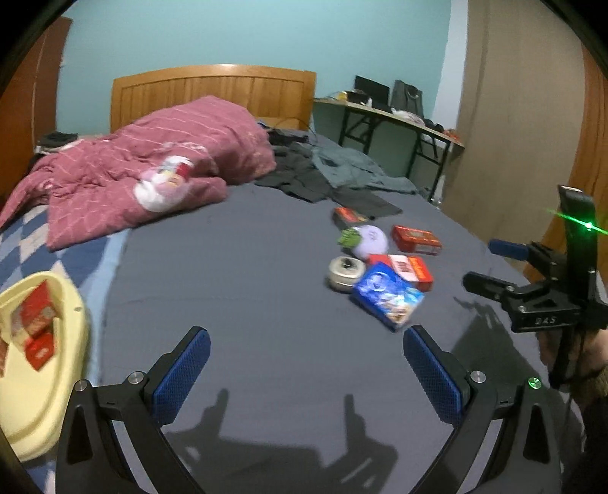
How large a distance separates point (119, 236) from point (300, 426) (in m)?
0.402

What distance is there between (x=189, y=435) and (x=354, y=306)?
0.780 feet

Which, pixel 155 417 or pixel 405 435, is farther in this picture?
pixel 405 435

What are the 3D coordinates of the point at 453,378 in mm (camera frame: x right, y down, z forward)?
(50, 40, 63)

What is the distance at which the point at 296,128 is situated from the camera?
1.496 m

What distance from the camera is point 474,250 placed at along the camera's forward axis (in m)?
0.499

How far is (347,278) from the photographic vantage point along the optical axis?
0.970ft

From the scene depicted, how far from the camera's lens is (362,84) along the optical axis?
56.94 inches

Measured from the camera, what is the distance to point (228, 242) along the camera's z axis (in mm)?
358

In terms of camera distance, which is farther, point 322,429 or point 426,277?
point 426,277

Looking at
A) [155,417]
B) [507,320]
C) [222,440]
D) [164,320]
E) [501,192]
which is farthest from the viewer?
[501,192]

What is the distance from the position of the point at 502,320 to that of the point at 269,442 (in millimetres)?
407

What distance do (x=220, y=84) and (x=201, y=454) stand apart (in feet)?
5.581

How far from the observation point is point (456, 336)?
0.888 feet

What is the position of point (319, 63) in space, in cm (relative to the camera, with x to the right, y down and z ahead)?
(9.6, -144.1, 125.8)

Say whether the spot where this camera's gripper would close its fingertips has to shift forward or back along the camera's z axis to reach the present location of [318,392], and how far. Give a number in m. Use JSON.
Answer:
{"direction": "forward", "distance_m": 0.068}

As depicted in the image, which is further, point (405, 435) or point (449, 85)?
point (449, 85)

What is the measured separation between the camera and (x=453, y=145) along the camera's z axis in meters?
1.702

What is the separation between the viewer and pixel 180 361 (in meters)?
0.076

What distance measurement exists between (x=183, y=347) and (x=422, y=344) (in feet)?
0.326

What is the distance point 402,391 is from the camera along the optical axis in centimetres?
20.5

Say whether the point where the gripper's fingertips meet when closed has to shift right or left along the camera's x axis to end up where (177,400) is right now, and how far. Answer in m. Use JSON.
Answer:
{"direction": "left", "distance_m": 0.048}

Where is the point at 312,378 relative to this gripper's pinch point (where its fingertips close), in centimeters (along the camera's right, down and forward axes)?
(0.6, 7.6, 7.9)

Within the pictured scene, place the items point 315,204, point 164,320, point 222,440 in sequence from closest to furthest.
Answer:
point 222,440
point 164,320
point 315,204

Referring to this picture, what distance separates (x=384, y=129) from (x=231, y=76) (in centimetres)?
129.1

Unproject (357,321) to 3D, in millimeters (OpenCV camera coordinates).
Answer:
(61, 70, 275)

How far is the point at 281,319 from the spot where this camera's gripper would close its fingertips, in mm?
137
